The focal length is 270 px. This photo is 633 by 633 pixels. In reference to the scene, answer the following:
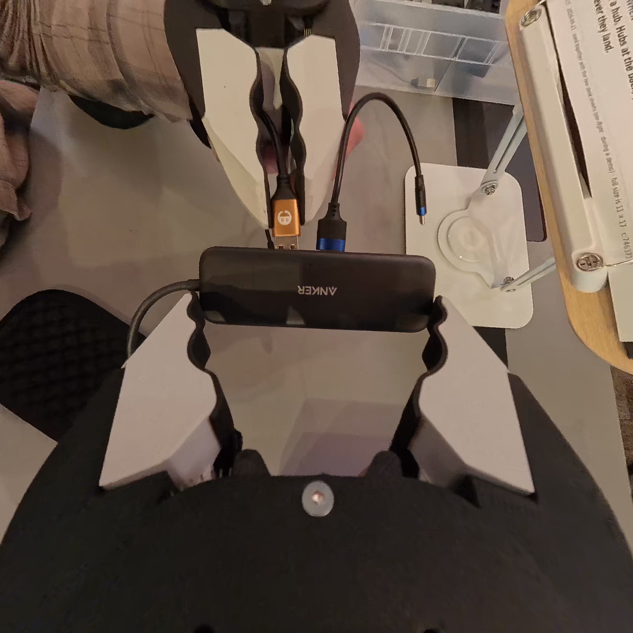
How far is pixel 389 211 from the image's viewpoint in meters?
0.359

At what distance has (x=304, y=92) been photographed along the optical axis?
13.1cm

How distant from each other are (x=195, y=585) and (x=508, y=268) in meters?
0.426

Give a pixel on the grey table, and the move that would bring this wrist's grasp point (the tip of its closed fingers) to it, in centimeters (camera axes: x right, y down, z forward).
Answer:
(103, 222), offset (-26.4, -10.1, 17.5)

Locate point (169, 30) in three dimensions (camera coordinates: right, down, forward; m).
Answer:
(-0.067, -0.132, 0.122)

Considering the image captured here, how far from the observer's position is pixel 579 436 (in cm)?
32.2

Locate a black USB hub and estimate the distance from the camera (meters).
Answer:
(316, 294), 0.134 meters

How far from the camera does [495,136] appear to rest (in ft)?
1.292

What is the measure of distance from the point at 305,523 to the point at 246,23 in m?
0.206

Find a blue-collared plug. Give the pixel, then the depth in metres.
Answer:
(330, 236), 0.134 metres

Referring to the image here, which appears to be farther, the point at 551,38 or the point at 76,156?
the point at 76,156

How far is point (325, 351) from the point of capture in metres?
0.319

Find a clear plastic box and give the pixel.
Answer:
(428,51)

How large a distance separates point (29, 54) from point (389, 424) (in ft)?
1.699

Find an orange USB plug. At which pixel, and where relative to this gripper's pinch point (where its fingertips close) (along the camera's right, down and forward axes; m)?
(285,219), offset (-0.016, -0.034, -0.019)

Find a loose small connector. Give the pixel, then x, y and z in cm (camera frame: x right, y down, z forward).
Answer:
[420,202], at (12.7, -13.9, 32.3)

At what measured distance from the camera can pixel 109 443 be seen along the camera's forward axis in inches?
2.44

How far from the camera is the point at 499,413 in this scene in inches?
2.76

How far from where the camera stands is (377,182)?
0.366m

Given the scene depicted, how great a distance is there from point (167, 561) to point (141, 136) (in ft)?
1.526

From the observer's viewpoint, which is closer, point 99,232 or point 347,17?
point 347,17

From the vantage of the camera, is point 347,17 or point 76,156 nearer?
point 347,17

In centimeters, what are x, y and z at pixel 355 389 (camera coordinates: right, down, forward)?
(4.7, 8.6, 31.4)
